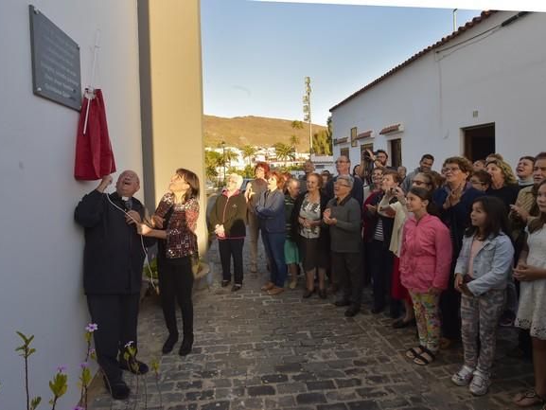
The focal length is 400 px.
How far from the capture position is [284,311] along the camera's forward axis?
521 centimetres

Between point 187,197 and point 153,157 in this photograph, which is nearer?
point 187,197

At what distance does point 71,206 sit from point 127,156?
208 cm

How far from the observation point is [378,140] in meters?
15.0

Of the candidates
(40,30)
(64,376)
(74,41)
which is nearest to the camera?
(64,376)

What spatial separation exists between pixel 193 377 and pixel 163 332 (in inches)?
45.0

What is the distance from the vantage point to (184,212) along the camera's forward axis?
13.0ft

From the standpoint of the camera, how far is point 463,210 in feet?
13.0

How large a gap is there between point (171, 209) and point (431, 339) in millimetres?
2793

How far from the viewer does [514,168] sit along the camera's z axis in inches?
310

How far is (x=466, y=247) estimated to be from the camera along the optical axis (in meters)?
3.38

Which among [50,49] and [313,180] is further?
[313,180]

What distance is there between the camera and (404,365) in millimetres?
3703

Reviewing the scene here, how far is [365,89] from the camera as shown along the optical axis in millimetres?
15971

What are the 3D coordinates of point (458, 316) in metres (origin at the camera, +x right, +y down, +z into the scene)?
(1.97, 1.19, 4.26)

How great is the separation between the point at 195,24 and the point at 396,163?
929 centimetres

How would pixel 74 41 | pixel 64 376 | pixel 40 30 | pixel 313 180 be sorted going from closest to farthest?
pixel 64 376 → pixel 40 30 → pixel 74 41 → pixel 313 180

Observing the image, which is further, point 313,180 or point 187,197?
point 313,180

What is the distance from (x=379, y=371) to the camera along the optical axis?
360cm

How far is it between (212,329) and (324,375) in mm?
1615

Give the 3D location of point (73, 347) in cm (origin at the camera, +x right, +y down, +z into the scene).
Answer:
(-155, 111, 307)

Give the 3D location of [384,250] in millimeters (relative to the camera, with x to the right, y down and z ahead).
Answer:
(1370, 558, 4910)

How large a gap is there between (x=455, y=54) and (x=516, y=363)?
27.2 ft
